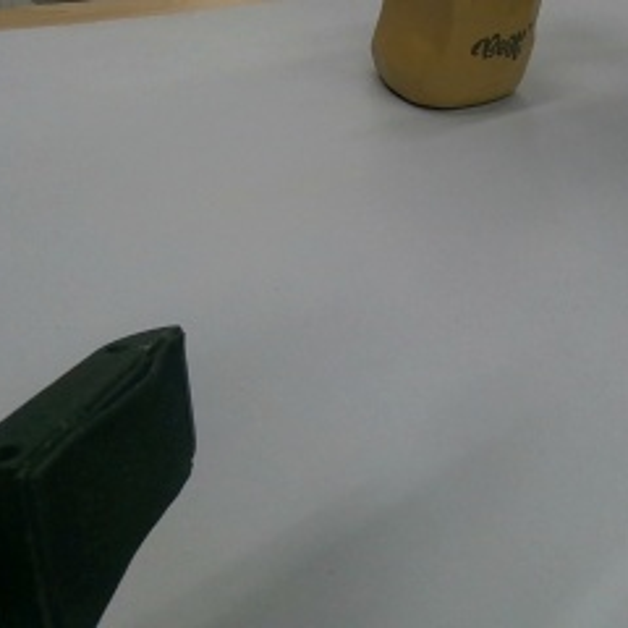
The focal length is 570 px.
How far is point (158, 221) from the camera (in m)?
0.207
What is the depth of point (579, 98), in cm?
32.9
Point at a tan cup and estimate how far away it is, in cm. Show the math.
Location: (453, 45)
Opposite edges: (372, 53), (529, 53)
Span in the image = 529 - 372 = 157 px
Real span ≈ 8.1 cm
Distance = focal length · real span / span in the image = 570 · 8.1 / 157 = 29.4 cm
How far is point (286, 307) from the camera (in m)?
0.185
